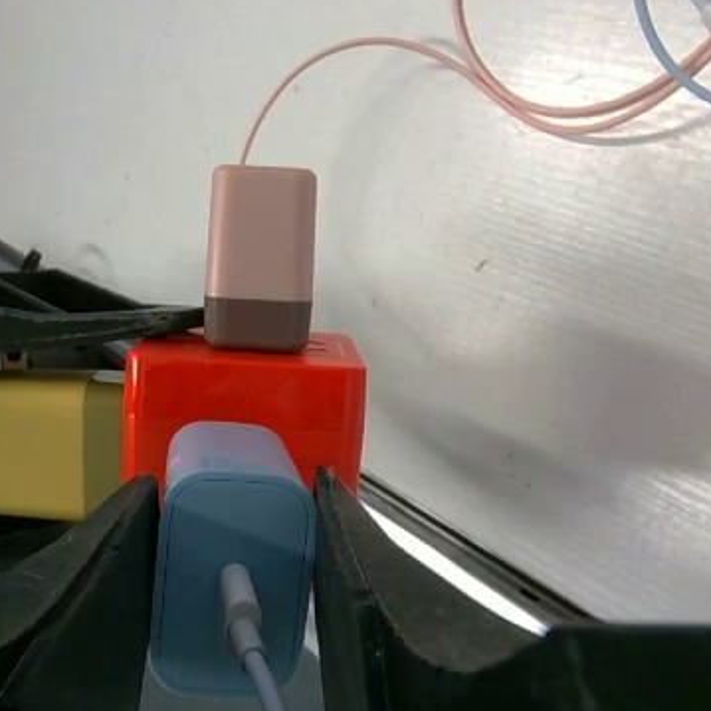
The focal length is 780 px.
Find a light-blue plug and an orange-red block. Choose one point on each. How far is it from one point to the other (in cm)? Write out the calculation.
Light-blue plug: pixel (238, 506), depth ≈ 13.1 cm
Orange-red block: pixel (305, 397), depth ≈ 18.7 cm
Gap in the image plane ≈ 2.3 cm
Depth gap = 18.7 − 13.1 = 5.6 cm
Distance = √(gap in the image plane² + depth gap²) = √(2.3² + 5.6²) = 6.1 cm
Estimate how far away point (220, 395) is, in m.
0.186
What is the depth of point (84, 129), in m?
0.565
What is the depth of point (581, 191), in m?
0.294
